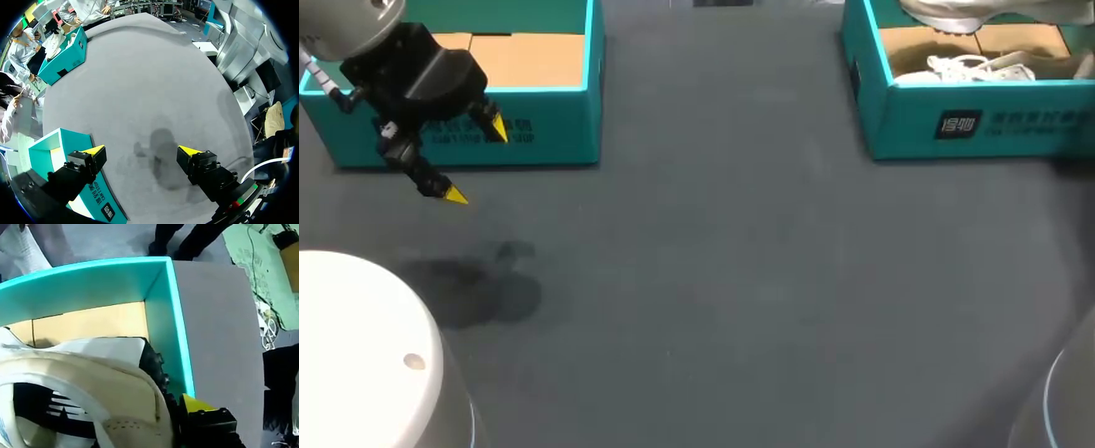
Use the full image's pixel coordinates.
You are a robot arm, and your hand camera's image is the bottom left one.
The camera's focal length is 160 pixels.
Can you tell how far the shoebox located at column 164, row 312 is from the camera?
a. 38.3 cm
b. 18.0 cm
b
Can you tell how far point column 297, row 333 is from the camera?
a. 14.9 cm
b. 31.5 cm
c. 66.8 cm
d. 141.7 cm
d
Can you tell how far point column 194, row 359 is from the camera?
a. 30.6 cm
b. 49.6 cm
a
Can you tell how far point column 230, row 342 is from the camera?
a. 32.4 cm
b. 67.3 cm
c. 46.7 cm
d. 22.5 cm
a
Can you tell how far point column 176, row 305 is from the camera?
a. 27.8 cm
b. 15.2 cm
b
Can you tell how far point column 246, row 380 is from the camera?
a. 68.7 cm
b. 32.6 cm
b
Distance from point column 170, row 236 to the shoebox located at column 164, row 312?
a. 90.0 cm
b. 21.2 cm
c. 185.6 cm
d. 43.7 cm
a
